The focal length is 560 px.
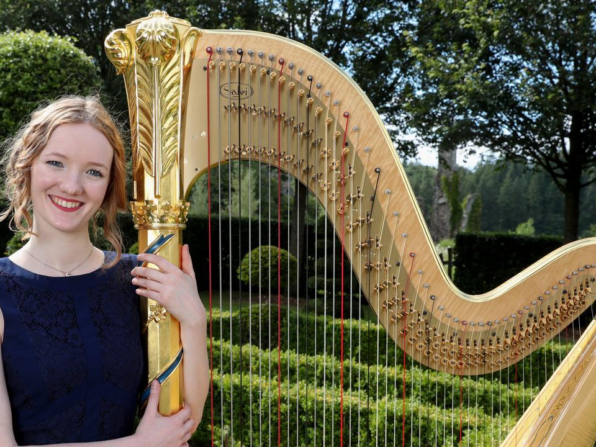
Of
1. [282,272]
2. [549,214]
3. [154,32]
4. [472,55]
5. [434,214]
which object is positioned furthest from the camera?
[549,214]

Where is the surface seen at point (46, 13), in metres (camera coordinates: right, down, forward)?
(-5.75, -4.81, 12.51)

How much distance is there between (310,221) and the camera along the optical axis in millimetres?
16026

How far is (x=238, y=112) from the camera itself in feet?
5.50

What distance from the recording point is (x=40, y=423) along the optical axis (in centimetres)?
143

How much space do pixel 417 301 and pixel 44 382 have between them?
4.52 ft

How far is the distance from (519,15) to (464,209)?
12.4m

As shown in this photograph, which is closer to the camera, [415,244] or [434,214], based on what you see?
[415,244]

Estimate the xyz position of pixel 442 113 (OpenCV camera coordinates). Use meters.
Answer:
(3.13, -2.38, 12.27)

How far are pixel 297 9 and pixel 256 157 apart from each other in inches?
435

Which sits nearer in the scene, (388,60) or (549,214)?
(388,60)

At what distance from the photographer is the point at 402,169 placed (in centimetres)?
194

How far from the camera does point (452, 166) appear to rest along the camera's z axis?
1872 centimetres

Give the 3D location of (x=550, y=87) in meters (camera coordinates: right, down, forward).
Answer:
(5.01, -2.71, 11.34)

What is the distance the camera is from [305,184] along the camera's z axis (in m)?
1.88

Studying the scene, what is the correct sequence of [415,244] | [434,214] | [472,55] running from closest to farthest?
[415,244]
[472,55]
[434,214]

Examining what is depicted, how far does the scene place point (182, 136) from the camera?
1573 mm

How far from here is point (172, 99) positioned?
155 cm

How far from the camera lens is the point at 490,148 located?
41.5 ft

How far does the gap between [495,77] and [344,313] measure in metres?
6.16

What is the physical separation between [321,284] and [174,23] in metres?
10.8

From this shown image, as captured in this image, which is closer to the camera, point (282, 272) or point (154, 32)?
point (154, 32)

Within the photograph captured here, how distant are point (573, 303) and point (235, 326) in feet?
18.0
